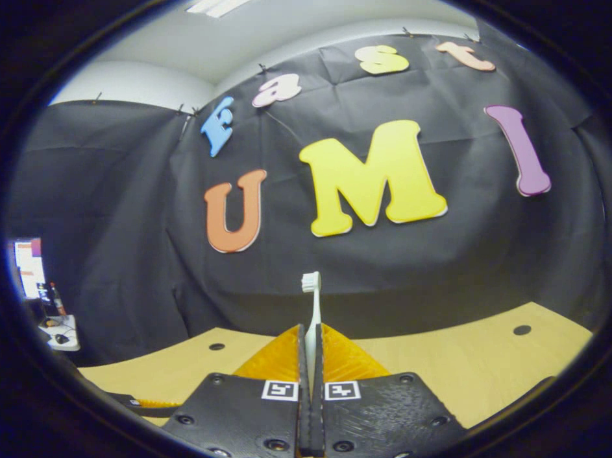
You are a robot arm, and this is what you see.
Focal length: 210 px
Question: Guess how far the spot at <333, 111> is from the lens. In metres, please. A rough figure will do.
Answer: Close to 0.57 m.

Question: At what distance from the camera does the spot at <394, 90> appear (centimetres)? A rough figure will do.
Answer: The camera is 47 cm from the spot at <394, 90>.

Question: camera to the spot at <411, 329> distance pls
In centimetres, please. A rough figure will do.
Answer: Close to 42 cm.

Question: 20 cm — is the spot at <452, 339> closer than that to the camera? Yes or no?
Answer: no

